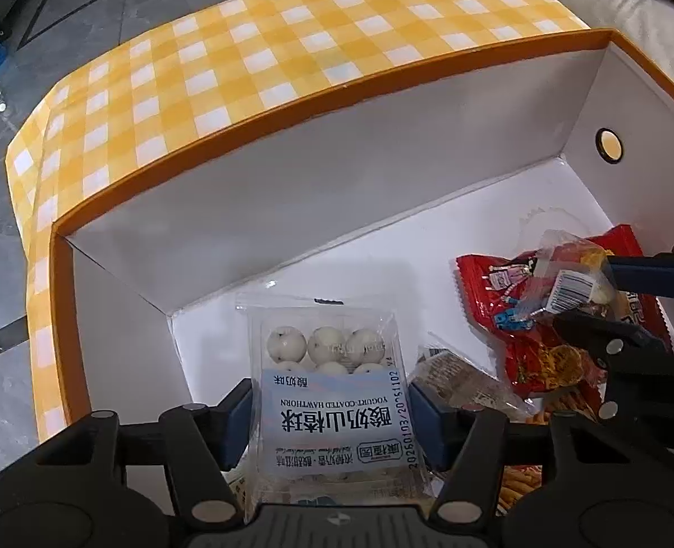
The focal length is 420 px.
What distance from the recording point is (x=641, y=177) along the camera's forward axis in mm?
194

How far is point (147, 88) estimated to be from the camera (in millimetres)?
345

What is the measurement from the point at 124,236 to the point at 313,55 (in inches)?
9.89

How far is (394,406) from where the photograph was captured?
0.138 metres

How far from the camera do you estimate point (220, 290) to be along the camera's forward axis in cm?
24.1

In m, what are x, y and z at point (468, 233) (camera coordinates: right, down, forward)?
(0.079, -0.025, 0.244)

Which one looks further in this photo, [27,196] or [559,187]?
[27,196]

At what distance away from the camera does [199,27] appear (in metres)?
0.380

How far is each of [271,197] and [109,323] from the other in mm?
93

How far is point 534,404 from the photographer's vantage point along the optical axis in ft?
0.604

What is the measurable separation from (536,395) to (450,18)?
1.136ft

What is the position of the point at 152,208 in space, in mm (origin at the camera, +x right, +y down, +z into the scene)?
(-77, -28, 161)

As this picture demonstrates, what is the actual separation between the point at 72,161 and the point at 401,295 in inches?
12.35

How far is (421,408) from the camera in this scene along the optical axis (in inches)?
4.91

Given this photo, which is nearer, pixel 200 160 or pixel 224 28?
pixel 200 160

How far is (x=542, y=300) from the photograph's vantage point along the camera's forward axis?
16.7 cm

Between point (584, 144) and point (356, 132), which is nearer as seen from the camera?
point (356, 132)
